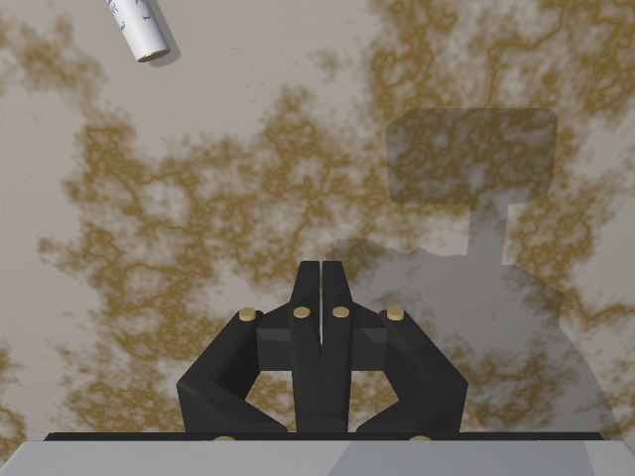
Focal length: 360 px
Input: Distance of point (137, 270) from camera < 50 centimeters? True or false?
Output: true
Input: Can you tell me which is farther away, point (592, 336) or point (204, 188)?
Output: point (592, 336)
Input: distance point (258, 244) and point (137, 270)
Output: roughly 6.8 centimeters
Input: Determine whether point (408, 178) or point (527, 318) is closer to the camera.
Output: point (408, 178)
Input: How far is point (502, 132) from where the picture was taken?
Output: roughly 16.8 centimeters
